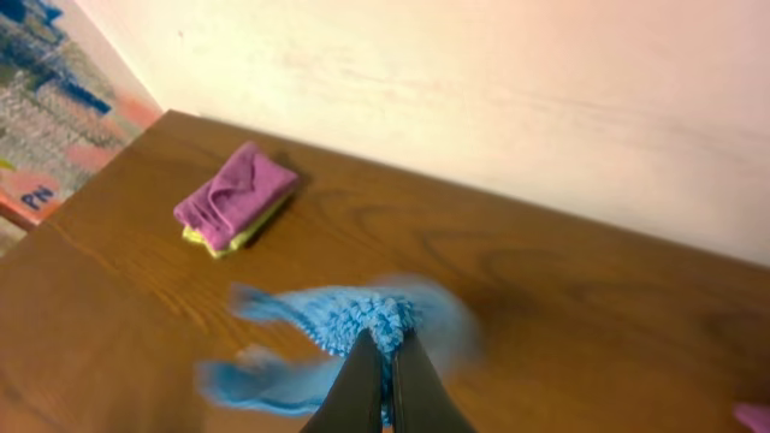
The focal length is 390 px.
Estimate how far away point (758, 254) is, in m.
0.429
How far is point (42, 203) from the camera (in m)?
0.974
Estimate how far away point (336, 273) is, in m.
0.539
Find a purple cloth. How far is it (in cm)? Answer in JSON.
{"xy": [253, 181], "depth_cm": 59.9}
